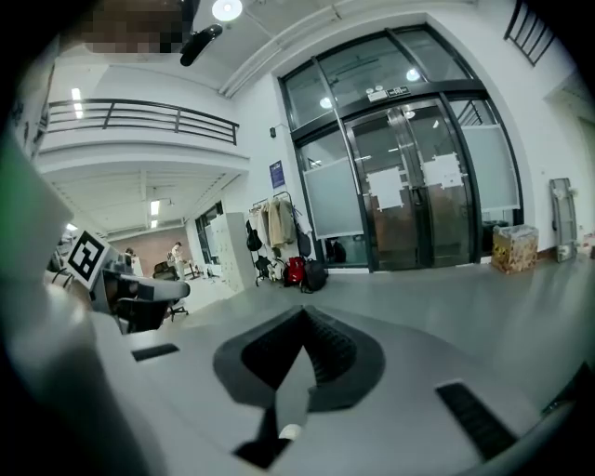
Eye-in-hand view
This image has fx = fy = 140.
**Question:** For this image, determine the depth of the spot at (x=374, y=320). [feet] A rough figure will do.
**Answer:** 4

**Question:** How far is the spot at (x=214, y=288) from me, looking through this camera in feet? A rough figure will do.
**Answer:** 11

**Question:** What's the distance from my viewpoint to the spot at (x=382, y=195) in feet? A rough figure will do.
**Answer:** 6

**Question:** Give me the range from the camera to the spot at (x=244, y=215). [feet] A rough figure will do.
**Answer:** 10

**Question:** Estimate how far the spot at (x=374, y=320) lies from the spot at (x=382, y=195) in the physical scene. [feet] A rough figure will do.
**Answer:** 5

